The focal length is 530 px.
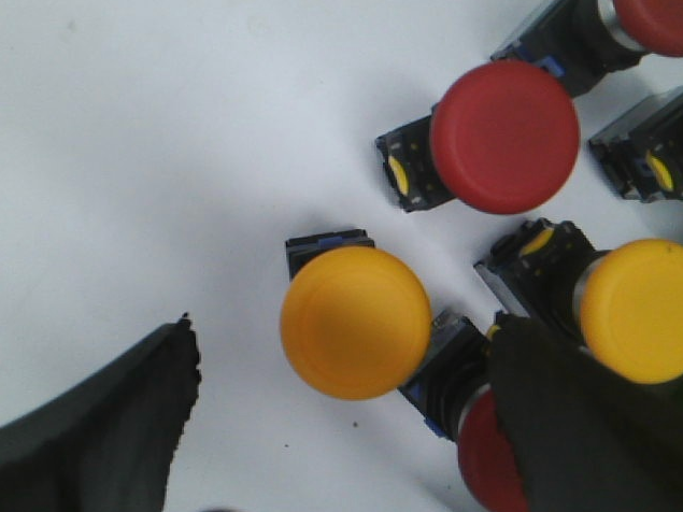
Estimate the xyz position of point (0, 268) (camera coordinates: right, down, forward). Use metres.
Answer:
(-0.122, 0.004, 0.190)

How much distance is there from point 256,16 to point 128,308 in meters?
0.12

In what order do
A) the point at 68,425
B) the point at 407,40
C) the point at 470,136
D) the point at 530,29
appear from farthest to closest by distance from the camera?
the point at 407,40 → the point at 530,29 → the point at 470,136 → the point at 68,425

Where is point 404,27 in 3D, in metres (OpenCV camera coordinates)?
(0.025, -0.088, 0.201)

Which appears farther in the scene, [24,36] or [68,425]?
[24,36]

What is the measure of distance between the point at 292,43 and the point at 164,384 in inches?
5.58

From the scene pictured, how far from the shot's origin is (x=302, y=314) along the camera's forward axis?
13.0 centimetres

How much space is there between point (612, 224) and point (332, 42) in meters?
0.14

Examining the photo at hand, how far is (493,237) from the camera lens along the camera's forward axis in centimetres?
21.4

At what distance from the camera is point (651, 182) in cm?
19.0

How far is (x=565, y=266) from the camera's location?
172 millimetres

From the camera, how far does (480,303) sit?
216 mm

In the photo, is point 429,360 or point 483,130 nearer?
point 483,130

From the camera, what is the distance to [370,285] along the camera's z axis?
0.13 m

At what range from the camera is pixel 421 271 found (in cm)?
21.2

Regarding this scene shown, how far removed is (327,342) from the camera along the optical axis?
13.1 centimetres

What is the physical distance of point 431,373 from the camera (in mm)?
184

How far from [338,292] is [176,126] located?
4.09 inches

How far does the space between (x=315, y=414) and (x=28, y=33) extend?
17.5 cm

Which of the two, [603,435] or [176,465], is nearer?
[603,435]

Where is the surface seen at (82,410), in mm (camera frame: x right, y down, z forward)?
(-38, 23, 79)

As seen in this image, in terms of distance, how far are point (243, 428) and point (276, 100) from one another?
12.6 centimetres

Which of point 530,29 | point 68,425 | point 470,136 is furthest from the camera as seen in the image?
point 530,29
